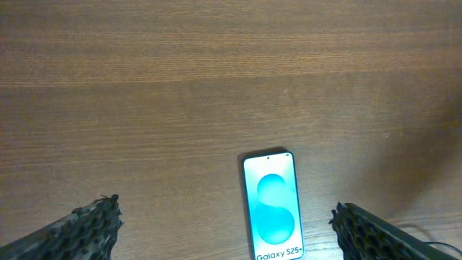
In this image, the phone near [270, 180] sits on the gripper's right.
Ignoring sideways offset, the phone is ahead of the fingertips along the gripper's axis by 19.4cm.
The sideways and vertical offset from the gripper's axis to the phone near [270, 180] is 5.5cm right and 13.5cm down.
